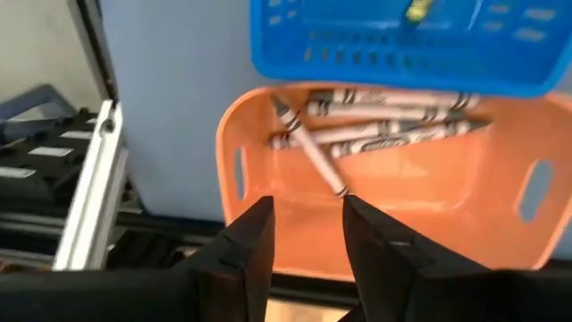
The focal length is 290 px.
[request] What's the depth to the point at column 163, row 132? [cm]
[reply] The point at column 163, row 132 sits about 20.7 cm away.
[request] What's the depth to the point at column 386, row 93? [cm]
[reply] The point at column 386, row 93 sits about 16.0 cm away.
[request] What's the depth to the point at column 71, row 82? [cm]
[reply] The point at column 71, row 82 sits about 115.1 cm away.
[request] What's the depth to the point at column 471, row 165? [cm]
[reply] The point at column 471, row 165 sits about 17.6 cm away.
